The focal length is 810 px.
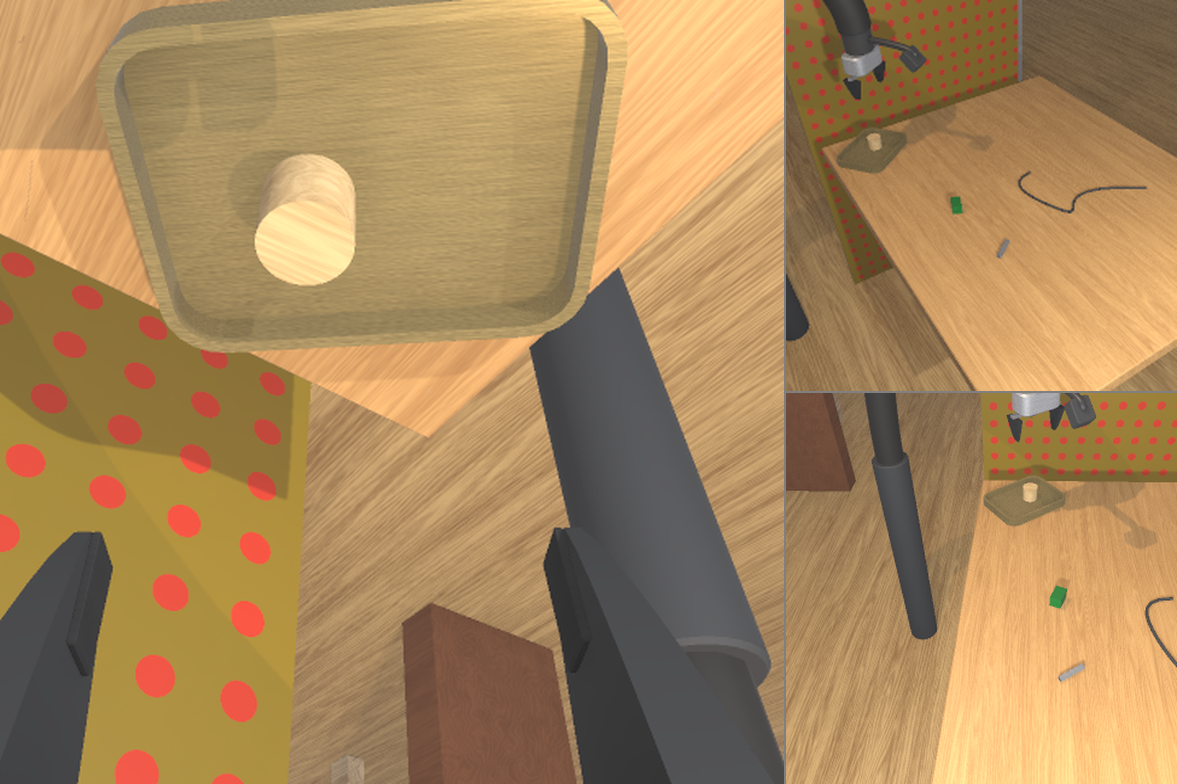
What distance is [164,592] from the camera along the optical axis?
1.247ft

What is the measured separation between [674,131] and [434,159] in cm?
7.5

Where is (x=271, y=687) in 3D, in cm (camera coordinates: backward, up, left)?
(-38.6, -14.1, 5.8)

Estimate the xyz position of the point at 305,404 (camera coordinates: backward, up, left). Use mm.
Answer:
(-528, -8, 57)

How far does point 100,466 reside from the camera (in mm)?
400

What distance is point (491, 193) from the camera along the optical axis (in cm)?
27.3

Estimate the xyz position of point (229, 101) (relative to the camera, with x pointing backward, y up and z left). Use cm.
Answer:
(-24.6, 8.9, 5.0)

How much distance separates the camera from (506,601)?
5.364 feet

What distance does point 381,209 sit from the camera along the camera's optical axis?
0.903ft

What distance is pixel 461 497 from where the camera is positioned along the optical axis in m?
1.40

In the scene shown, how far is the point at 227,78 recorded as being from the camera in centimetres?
24.1

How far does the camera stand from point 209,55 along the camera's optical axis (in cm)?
23.6

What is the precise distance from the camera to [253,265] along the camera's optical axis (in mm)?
289
